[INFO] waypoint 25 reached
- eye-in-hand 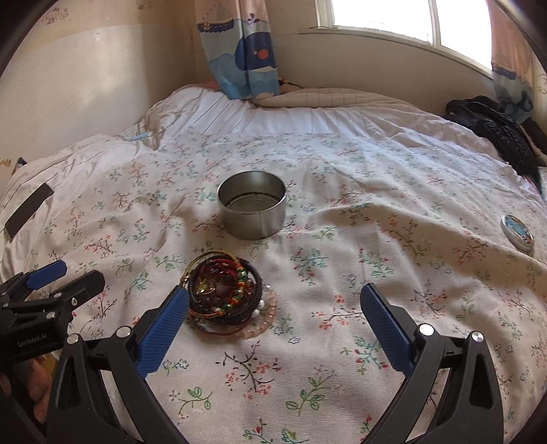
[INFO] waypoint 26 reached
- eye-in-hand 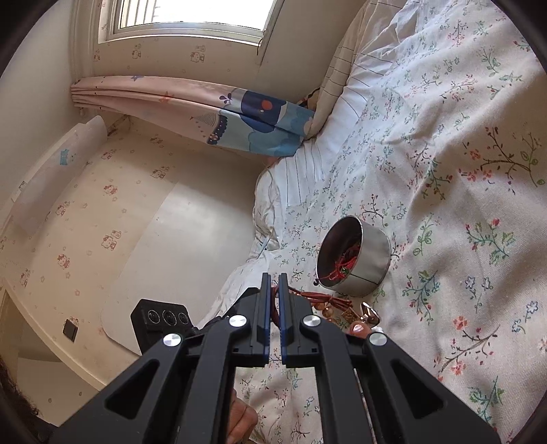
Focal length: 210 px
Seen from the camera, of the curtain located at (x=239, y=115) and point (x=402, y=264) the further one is the curtain located at (x=239, y=115).
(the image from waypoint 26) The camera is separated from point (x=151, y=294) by 31.3 in.
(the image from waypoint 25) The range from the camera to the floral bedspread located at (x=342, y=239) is 10.2 in.
